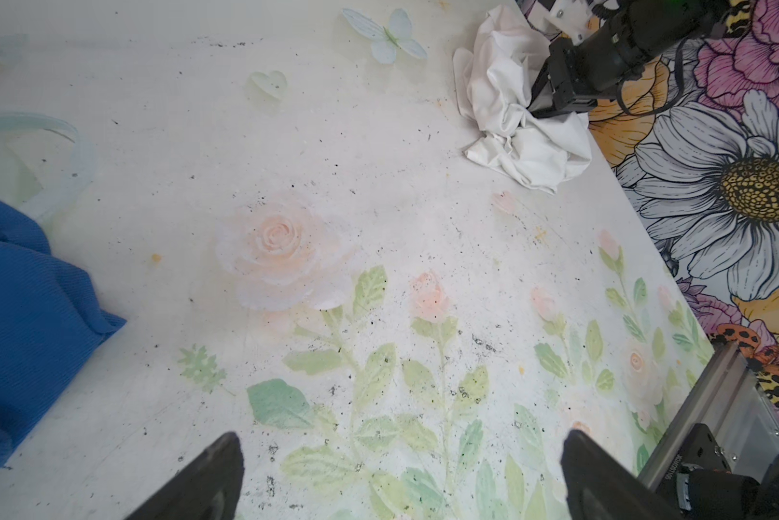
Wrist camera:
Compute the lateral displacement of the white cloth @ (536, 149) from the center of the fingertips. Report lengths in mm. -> right 186 mm
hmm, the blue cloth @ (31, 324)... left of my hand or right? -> left
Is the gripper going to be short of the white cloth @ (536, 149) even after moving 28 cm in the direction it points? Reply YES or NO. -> YES
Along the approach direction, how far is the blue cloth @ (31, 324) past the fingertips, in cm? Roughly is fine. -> about 9 cm
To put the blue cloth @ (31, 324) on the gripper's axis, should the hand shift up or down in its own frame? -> down
